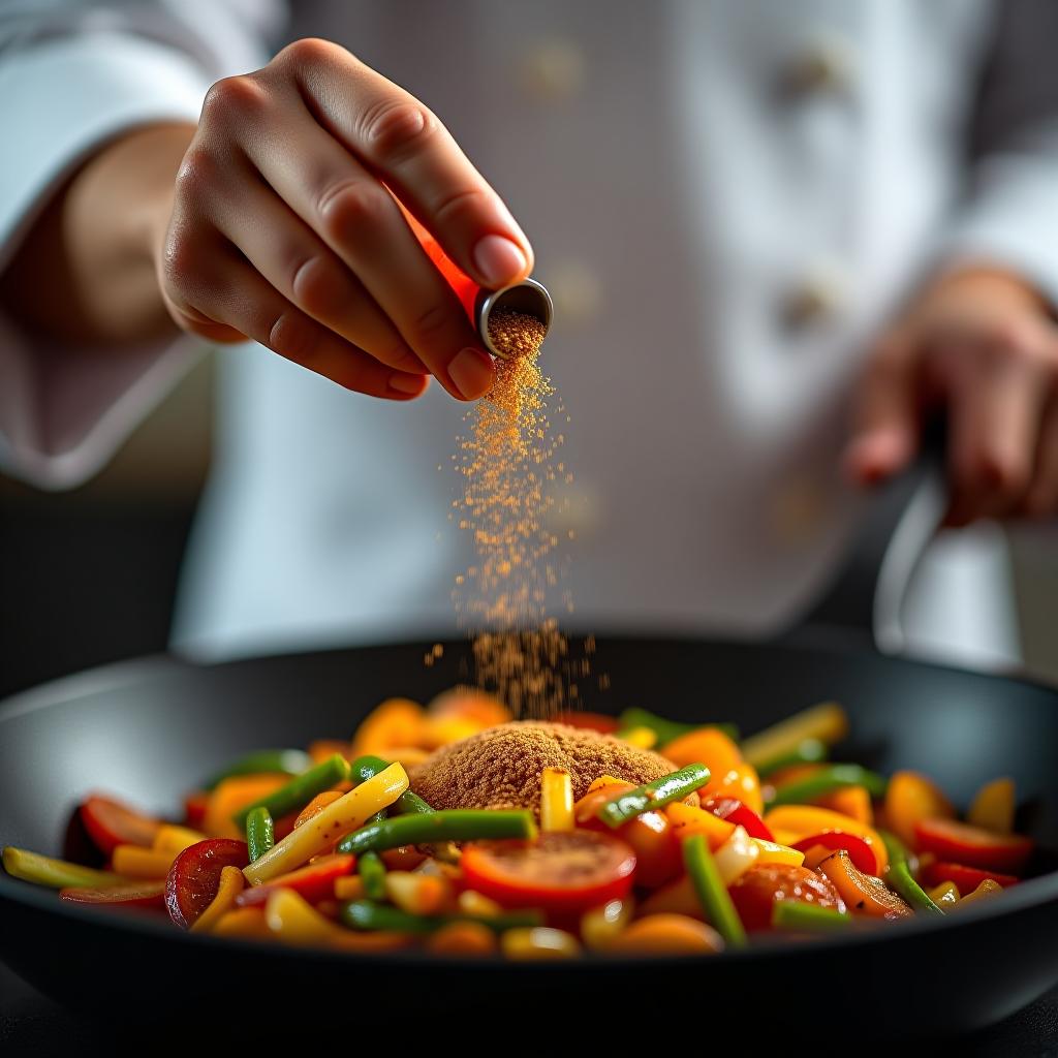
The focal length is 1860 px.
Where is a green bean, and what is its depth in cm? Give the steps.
Location: (428, 922)
Edge pixels: (339, 913), (541, 922)
Size in the image = √((541 - 339)² + (922 - 913)²) = 202 px
True size ≈ 5.1 cm
Distance from the camera = focal length · true size / size in the image = 1860 · 5.1 / 202 = 47.0 cm
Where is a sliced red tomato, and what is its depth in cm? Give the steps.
Location: (552, 871)
Edge pixels: (463, 871), (633, 871)
Size in the image = 633 - 463 = 170 px
True size ≈ 4.3 cm
Distance from the camera = focal length · true size / size in the image = 1860 · 4.3 / 170 = 47.0 cm
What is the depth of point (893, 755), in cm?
64.5
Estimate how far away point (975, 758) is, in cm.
61.7
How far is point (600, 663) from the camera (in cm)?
69.4
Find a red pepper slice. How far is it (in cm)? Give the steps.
Location: (972, 845)
Edge pixels: (915, 833), (1028, 856)
Size in the image = √((1028 - 915)² + (856 - 833)²) = 115 px
True size ≈ 3.5 cm
Distance from the camera = focal length · true size / size in the image = 1860 · 3.5 / 115 = 56.6 cm
